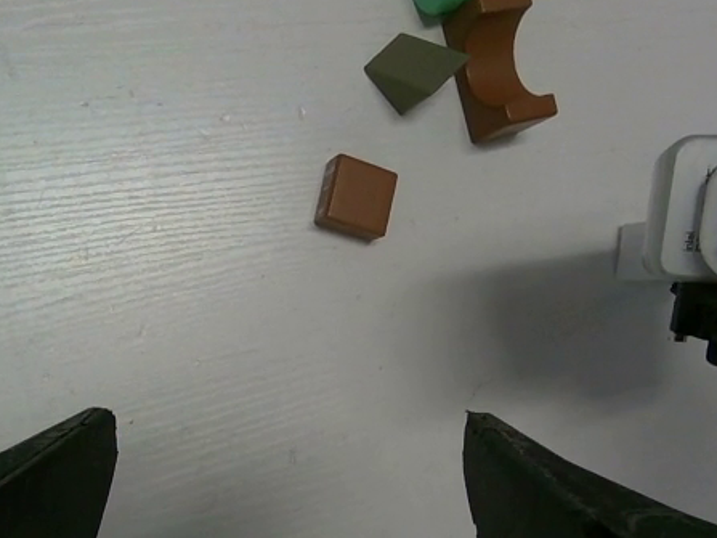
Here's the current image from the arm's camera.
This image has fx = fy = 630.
<question>Tearing strips off a print of this image starting at its bottom, which of the brown square block at (356, 196) or the olive wedge at (414, 73) is torn away first?</question>
<answer>the brown square block</answer>
<question>If a level laser beam moves upward across the image from its bottom, which of the brown square block at (356, 196) or the olive wedge at (414, 73) does it cross first?</question>
<answer>the brown square block</answer>
<question>Moving a pointer rightward across the image, is the brown square block at (356, 196) reached after the brown arch block at (501, 63)?</question>
<answer>no</answer>
<question>Seen from the camera, would moving rightward make the gripper's sideways miss of the brown arch block at (501, 63) worse?</question>
<answer>no</answer>
